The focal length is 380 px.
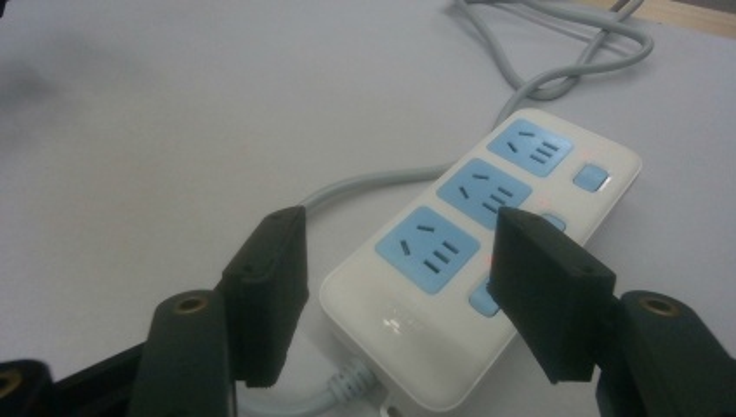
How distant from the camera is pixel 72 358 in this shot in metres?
0.18

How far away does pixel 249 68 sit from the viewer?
0.31 metres

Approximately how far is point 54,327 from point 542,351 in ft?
0.73

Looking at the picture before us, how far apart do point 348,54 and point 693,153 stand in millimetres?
250

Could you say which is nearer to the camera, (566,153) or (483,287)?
(483,287)

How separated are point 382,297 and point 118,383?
0.10 meters

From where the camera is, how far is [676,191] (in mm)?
208

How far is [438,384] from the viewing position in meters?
0.13

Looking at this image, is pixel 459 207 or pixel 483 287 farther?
pixel 459 207

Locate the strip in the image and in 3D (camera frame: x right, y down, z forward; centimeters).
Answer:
[512, 183], at (7.0, -1.2, 18.2)

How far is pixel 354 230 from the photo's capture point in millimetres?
208

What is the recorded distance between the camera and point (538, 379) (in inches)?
6.15

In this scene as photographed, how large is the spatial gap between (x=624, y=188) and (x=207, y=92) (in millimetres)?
288

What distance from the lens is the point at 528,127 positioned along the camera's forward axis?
20.6cm

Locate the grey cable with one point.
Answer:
(558, 73)

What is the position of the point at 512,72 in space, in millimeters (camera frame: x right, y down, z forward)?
(108, -101, 279)

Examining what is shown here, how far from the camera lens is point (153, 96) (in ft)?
0.99

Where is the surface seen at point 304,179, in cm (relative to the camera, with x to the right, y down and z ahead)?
(-3.9, -1.8, 23.4)
